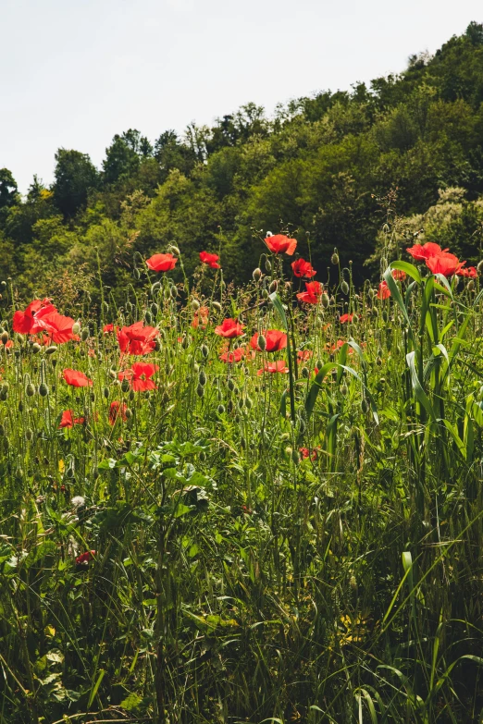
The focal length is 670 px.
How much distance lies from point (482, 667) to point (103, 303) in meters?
1.84

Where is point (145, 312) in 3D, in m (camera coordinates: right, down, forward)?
(-0.35, -0.18, 2.46)

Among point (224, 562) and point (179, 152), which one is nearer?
point (224, 562)

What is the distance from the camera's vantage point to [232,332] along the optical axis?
2.12 meters

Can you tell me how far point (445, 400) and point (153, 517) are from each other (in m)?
0.70

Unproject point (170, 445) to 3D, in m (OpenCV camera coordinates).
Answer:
(-0.14, 0.16, 1.32)

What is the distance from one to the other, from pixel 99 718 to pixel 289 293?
1.40m

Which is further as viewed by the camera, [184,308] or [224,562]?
[184,308]

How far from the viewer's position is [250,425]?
6.52 feet

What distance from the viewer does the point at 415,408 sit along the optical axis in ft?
5.27

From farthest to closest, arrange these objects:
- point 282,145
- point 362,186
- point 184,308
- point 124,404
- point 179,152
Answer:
point 179,152 > point 282,145 > point 362,186 > point 184,308 > point 124,404

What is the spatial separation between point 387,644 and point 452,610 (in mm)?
213

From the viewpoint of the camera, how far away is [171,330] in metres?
2.61

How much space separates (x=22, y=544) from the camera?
1413 millimetres

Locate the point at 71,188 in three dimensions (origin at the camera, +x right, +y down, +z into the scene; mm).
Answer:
(-18078, -18521, 71375)

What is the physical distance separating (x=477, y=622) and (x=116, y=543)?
0.78m

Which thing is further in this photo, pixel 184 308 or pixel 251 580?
pixel 184 308

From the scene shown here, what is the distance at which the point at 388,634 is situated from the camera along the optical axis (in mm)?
1356

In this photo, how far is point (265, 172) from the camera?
39.8m

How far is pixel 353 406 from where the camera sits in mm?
2027

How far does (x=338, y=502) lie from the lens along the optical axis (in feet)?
5.04

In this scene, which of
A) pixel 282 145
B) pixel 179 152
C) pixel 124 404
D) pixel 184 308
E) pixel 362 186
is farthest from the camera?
pixel 179 152

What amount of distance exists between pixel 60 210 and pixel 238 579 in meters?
72.9
